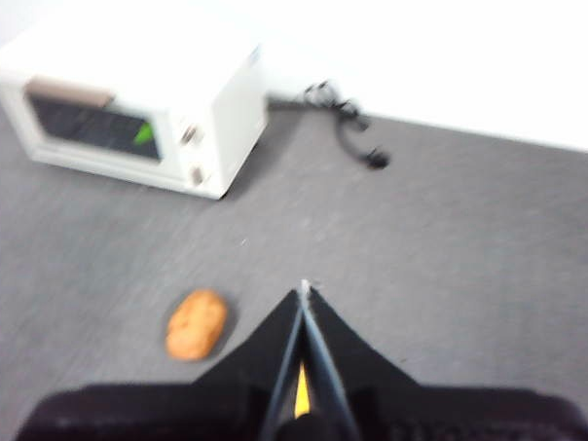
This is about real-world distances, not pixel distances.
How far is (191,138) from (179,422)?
0.617 m

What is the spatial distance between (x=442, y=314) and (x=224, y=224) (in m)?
0.356

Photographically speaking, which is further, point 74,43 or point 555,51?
point 555,51

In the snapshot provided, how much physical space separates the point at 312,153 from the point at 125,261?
0.384 metres

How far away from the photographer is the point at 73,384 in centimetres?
53.4

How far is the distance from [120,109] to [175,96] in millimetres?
103

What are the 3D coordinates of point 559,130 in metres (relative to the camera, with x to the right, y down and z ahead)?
(0.507, -0.171, 0.829)

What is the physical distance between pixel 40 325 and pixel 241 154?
38.3cm

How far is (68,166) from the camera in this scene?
2.563ft

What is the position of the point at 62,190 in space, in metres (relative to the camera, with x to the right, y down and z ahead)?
(-0.390, -0.051, 0.754)

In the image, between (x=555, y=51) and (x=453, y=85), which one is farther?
(x=453, y=85)

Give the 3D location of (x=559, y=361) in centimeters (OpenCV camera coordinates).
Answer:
(33.7, 18.0, 55.5)

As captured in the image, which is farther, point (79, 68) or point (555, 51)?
point (555, 51)

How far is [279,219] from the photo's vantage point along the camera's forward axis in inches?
28.28

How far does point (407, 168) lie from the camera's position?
805 millimetres

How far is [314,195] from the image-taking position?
0.758 meters

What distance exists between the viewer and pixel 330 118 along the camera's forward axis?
2.965 feet

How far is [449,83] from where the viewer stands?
82.4 cm

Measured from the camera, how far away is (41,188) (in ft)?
2.477

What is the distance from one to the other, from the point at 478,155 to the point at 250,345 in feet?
2.749

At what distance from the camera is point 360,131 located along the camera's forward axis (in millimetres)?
874

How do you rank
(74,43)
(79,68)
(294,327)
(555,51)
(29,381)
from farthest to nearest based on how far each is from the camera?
1. (555,51)
2. (74,43)
3. (79,68)
4. (29,381)
5. (294,327)

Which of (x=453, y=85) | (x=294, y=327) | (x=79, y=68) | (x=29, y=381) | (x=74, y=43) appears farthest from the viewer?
(x=453, y=85)
